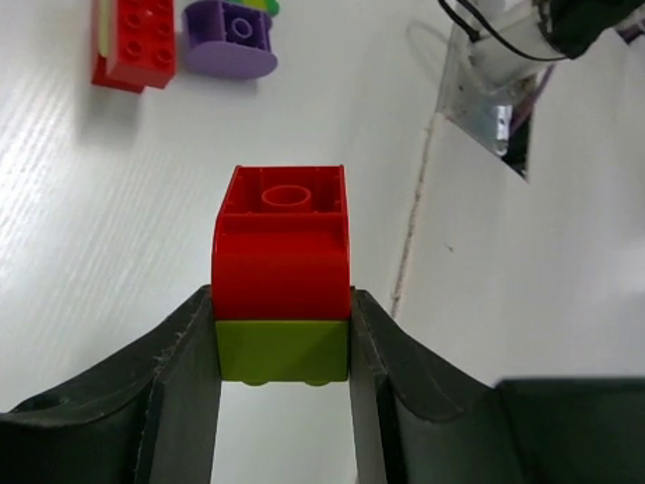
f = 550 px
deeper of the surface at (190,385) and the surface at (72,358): the surface at (72,358)
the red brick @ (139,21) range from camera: 28.1 cm
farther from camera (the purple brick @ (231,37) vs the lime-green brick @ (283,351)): the purple brick
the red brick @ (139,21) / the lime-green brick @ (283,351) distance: 22.3 cm
